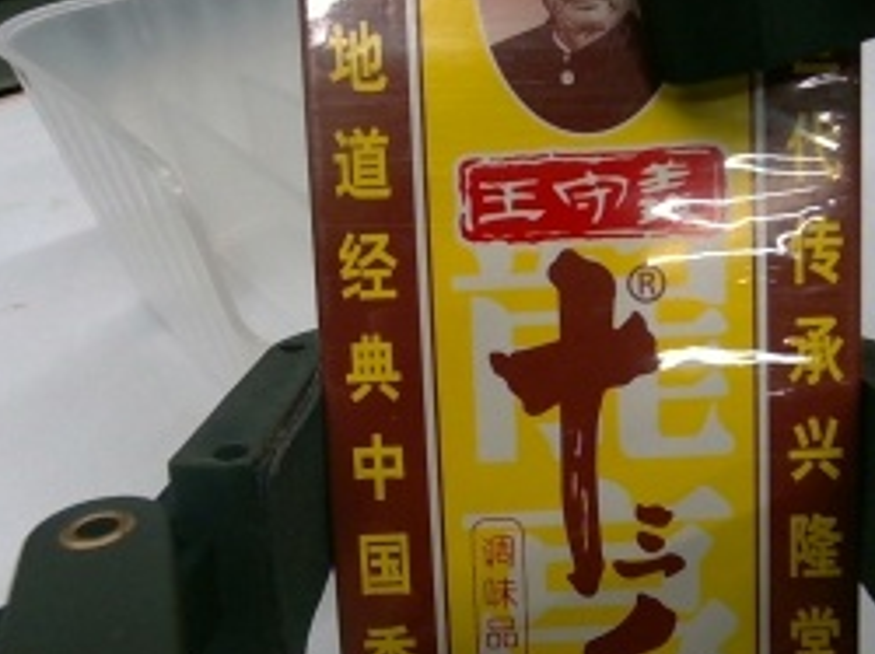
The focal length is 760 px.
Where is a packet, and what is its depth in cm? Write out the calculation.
Pixel: (586, 222)
Edge pixels: (323, 339), (855, 339)
Size in pixels = 855 - 323 = 532 px
Actual size ~ 5.3 cm
Distance from the camera = focal length * actual size / size in pixels = 760 * 5.3 / 532 = 7.6 cm
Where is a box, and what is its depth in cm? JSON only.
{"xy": [155, 64], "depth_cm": 24.1}
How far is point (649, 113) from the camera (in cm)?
7.2
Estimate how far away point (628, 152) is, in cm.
7.2
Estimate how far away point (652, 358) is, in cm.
7.4
